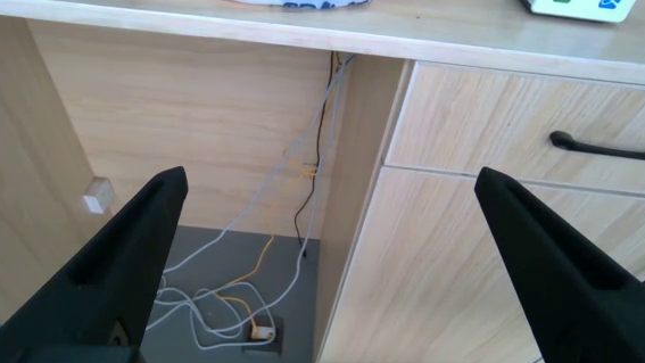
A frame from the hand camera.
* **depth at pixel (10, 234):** 0.877 m.
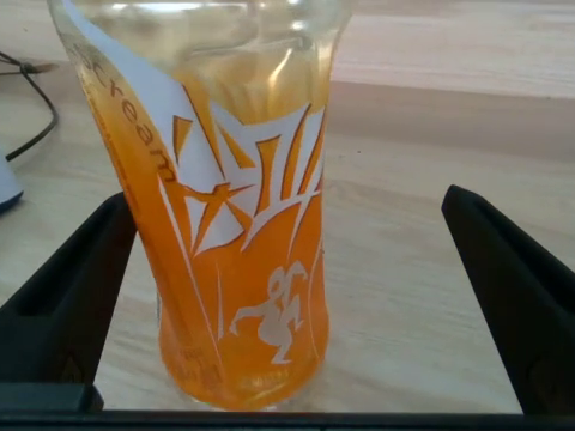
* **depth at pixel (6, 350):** 0.065 m.
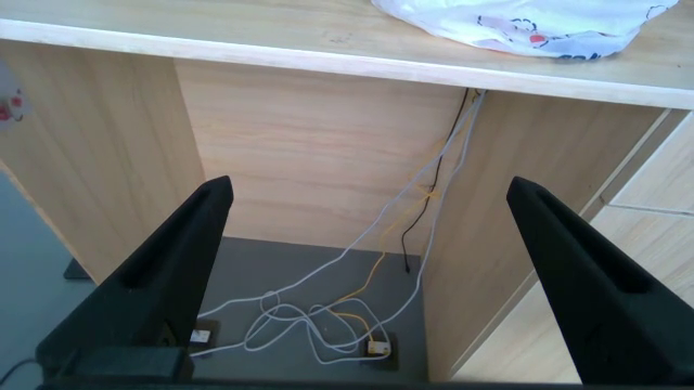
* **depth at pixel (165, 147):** 0.896 m.
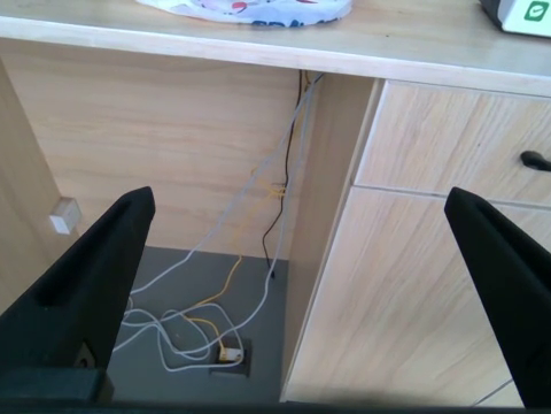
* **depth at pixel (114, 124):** 1.024 m.
